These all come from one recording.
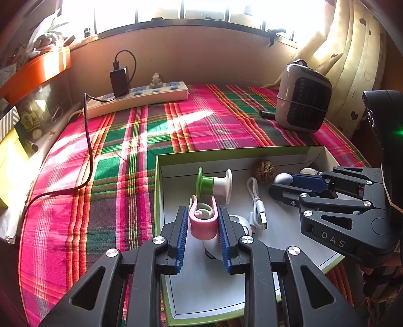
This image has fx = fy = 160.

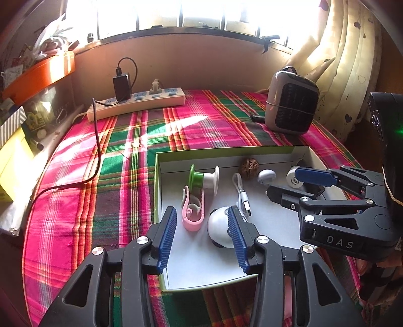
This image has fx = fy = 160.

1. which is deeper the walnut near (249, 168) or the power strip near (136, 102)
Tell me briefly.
It's the power strip.
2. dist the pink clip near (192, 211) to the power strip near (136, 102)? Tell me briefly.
About 11.7 inches.
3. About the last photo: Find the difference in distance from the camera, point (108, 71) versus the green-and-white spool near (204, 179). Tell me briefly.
7.7 inches.
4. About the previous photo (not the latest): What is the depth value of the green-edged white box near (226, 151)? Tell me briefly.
6.3 inches.
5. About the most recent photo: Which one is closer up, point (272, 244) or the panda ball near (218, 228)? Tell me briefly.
Point (272, 244) sits closer.
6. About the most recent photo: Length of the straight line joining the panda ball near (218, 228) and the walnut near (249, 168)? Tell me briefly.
Approximately 3.5 inches.
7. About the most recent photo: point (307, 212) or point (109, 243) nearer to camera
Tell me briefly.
The closer one is point (307, 212).
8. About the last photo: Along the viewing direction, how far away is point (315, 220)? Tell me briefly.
Its depth is about 3.2 inches.
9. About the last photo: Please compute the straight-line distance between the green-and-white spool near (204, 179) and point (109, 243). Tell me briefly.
approx 5.0 inches
